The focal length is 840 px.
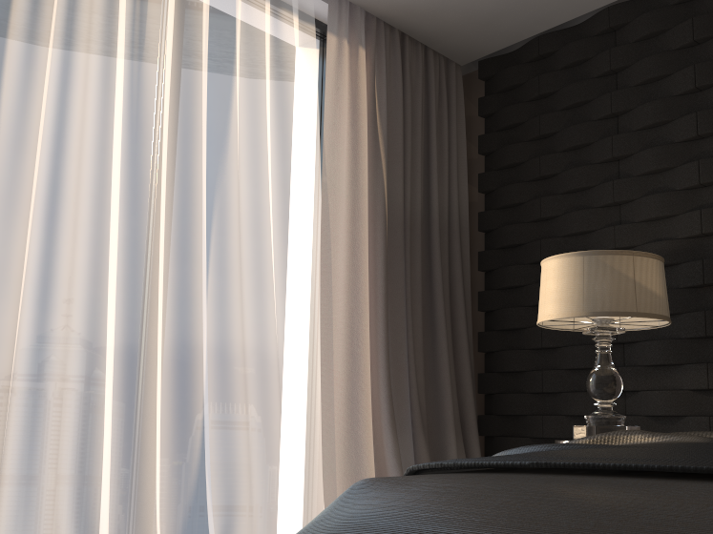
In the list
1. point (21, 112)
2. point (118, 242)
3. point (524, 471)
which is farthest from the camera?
point (118, 242)

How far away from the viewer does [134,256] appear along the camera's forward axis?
2867 mm

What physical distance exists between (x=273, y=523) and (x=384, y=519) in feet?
6.76

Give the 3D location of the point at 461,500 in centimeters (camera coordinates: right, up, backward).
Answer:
(15, -34, -120)

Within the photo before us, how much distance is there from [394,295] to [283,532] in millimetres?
1121

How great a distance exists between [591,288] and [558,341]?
0.97m

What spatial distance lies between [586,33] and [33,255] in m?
2.55

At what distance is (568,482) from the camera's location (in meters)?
1.16

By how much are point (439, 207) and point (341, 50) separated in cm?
91

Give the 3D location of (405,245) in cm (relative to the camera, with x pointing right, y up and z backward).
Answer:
(23, 10, -384)

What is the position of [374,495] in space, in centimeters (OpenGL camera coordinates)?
(3, -37, -137)

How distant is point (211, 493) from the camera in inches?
116

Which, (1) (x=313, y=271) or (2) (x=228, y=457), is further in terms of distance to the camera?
(1) (x=313, y=271)

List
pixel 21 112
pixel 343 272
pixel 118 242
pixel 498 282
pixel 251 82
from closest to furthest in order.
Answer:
1. pixel 21 112
2. pixel 118 242
3. pixel 251 82
4. pixel 343 272
5. pixel 498 282

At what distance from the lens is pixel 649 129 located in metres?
3.46

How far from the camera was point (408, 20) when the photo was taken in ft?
12.8

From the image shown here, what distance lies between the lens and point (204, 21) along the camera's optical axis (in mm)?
3142

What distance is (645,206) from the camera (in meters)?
3.38

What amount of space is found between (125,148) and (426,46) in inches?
72.8

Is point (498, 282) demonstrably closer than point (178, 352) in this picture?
No

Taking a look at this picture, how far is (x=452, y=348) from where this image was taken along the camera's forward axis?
4.02 m

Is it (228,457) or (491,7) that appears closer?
(228,457)

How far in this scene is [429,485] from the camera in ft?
4.34
